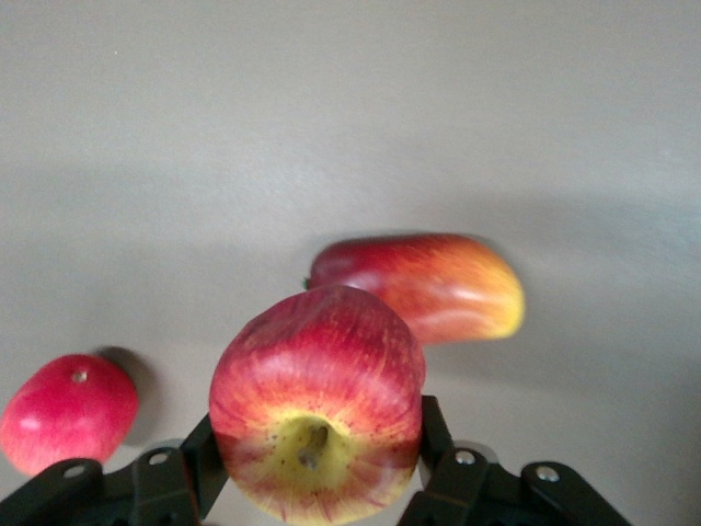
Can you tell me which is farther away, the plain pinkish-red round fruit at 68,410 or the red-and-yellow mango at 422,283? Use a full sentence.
Between the red-and-yellow mango at 422,283 and the plain pinkish-red round fruit at 68,410, the one that lies farther from the camera is the plain pinkish-red round fruit.

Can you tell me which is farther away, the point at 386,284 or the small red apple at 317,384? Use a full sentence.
Between the small red apple at 317,384 and the point at 386,284, the one that lies farther from the camera is the point at 386,284.

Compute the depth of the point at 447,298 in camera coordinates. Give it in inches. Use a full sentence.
The depth of the point at 447,298 is 9 inches.

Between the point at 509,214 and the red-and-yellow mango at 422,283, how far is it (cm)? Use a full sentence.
The distance of the red-and-yellow mango at 422,283 from the point at 509,214 is about 8 centimeters.

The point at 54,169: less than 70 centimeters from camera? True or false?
True

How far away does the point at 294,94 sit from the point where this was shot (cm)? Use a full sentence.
Looking through the camera, the point at 294,94 is about 27 centimeters away.

